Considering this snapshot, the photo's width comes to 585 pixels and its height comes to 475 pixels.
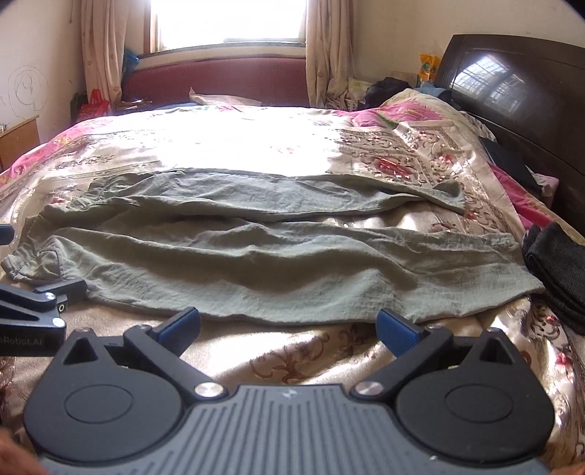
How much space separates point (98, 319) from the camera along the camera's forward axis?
0.723 ft

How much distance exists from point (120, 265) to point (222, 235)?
0.14 m

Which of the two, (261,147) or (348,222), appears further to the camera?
(261,147)

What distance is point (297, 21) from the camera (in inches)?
72.68

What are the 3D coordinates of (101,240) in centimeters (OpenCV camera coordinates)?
(-25.1, -0.4, 30.0)

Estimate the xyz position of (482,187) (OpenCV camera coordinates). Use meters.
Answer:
(0.454, -0.133, 0.511)

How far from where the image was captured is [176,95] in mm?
1921

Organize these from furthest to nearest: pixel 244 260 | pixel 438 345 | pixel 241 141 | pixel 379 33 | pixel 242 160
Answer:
pixel 379 33, pixel 241 141, pixel 242 160, pixel 244 260, pixel 438 345

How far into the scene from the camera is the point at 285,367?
20.7 centimetres

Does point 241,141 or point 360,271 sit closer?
point 360,271

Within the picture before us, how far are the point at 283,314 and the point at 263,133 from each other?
662 millimetres

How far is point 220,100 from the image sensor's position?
1.78 m

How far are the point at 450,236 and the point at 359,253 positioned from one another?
0.534 feet

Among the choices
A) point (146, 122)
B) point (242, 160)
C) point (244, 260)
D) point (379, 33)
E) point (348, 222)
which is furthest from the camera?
point (379, 33)

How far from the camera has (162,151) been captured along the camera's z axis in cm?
62.4

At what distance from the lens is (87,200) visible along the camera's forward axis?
385 millimetres

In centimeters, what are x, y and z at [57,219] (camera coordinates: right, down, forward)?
(-35.4, -3.7, 30.2)

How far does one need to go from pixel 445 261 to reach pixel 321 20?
2.21 m

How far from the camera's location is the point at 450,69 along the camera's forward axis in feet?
3.37

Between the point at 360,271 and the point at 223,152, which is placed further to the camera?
the point at 223,152

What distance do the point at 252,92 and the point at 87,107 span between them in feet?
5.13

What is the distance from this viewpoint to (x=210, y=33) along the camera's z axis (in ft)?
6.13

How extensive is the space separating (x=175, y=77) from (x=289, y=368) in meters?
2.45
